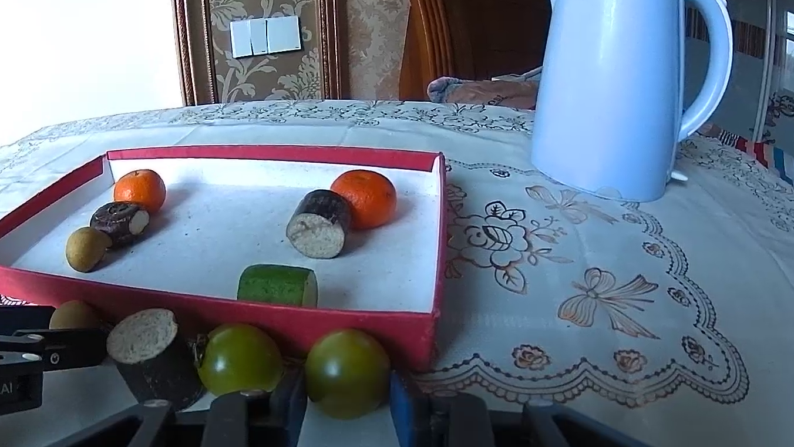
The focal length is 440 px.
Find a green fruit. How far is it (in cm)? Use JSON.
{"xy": [346, 367], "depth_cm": 13.4}
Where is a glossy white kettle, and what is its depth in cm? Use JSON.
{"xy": [610, 121], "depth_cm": 31.2}
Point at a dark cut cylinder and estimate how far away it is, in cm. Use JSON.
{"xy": [153, 357], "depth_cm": 15.2}
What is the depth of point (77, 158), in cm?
48.6
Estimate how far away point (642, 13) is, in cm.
25.5
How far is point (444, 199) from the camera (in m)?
0.257
